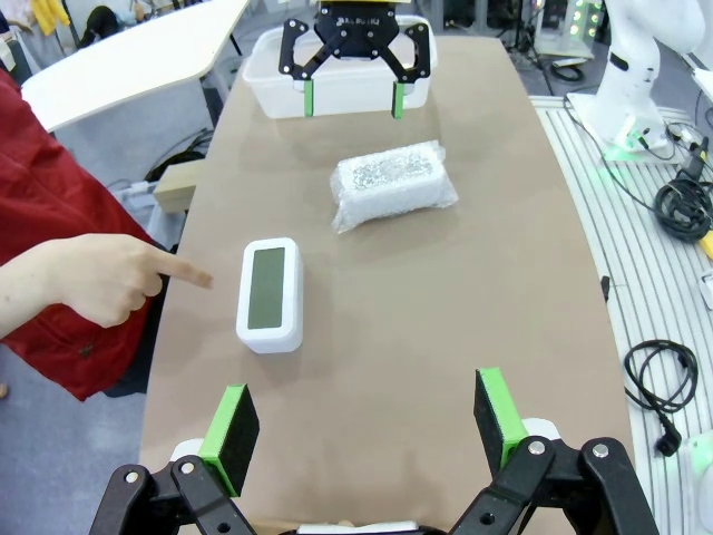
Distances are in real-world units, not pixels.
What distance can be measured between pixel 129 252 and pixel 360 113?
480 millimetres

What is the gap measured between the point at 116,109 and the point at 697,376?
3.379m

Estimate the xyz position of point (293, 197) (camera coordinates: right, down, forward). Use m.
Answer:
(-0.098, -0.115, 0.598)

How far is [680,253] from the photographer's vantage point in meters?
0.622

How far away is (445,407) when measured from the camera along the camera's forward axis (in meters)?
0.424

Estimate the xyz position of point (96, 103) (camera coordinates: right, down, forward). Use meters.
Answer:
(-0.728, -0.474, 0.886)

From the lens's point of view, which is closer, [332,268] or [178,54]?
[332,268]

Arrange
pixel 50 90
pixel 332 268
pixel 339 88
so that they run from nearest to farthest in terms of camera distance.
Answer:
pixel 332 268, pixel 339 88, pixel 50 90

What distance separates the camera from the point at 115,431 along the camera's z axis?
1354mm

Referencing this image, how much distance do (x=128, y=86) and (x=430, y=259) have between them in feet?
3.105

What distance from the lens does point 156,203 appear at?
67.88 inches

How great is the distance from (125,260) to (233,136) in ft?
1.379

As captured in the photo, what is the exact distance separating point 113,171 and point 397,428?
2417mm

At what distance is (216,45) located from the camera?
3.025 feet

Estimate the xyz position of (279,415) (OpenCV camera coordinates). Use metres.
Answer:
(-0.091, 0.161, 0.439)

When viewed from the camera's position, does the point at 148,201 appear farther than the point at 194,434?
Yes

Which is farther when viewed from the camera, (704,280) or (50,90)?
(50,90)

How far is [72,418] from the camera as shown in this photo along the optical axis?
1.387 meters

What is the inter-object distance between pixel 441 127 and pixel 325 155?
0.201 metres

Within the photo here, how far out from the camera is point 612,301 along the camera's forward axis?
1.951 ft

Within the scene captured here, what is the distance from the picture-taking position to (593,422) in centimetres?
38.9

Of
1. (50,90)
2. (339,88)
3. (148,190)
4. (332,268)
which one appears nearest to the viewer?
(332,268)

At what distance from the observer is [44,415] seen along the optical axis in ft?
4.578
